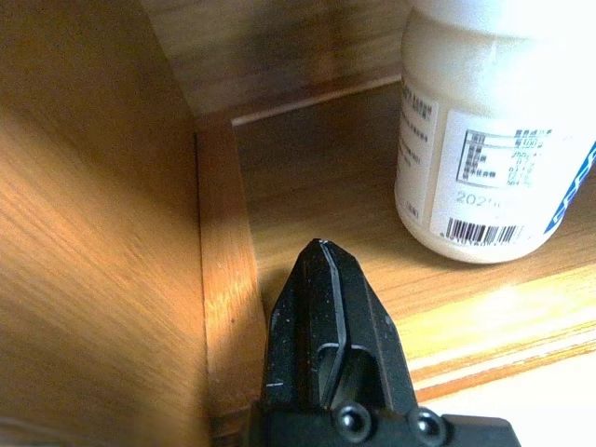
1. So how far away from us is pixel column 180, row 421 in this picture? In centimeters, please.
Roughly 8.3 centimeters.
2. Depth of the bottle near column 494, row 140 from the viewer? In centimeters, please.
Estimated at 8.6 centimeters.
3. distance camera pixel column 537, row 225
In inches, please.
4.4 inches, roughly.
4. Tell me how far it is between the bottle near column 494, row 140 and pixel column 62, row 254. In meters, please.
It comes to 0.093 meters.
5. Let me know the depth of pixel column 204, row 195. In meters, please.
It's roughly 0.160 meters from the lens.
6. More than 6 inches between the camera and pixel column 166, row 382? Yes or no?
No
